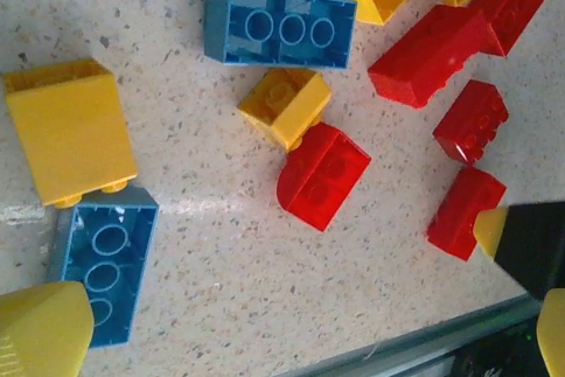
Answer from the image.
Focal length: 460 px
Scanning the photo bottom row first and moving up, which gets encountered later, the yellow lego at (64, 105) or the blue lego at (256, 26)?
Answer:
the blue lego
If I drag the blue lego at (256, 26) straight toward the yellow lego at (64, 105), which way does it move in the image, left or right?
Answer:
left
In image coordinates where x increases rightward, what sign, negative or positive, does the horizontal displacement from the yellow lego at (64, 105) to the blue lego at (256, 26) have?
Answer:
positive
